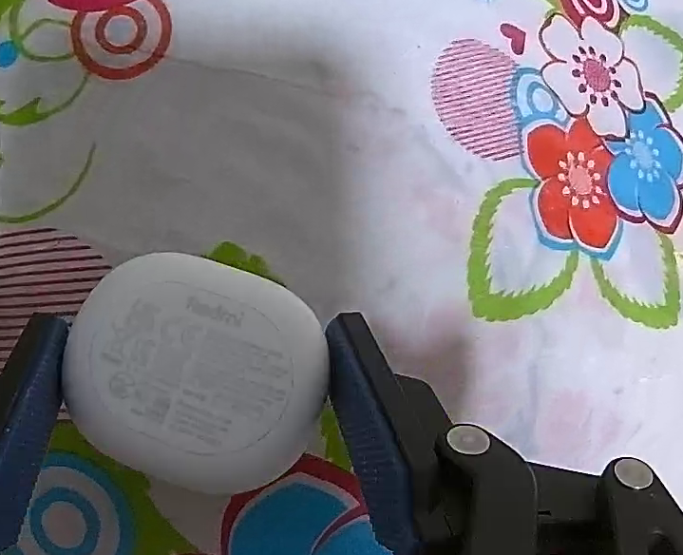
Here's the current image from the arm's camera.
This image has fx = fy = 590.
Distance of the flowered bench cloth at x=294, y=100 from the lens?
Answer: That's 15.1cm.
Which is at a greater distance from the camera, the surface at x=655, y=63 or the surface at x=318, y=405?
Answer: That would be the surface at x=655, y=63.
Which is more close to camera, the surface at x=177, y=380 or the surface at x=576, y=280?
Answer: The surface at x=177, y=380 is in front.
what is distance of the surface at x=640, y=338 to the camera
Answer: The surface at x=640, y=338 sits about 15.9cm away.
Depth check: which is nearer the camera, the surface at x=339, y=404 or the surface at x=313, y=200?
Answer: It's the surface at x=339, y=404.
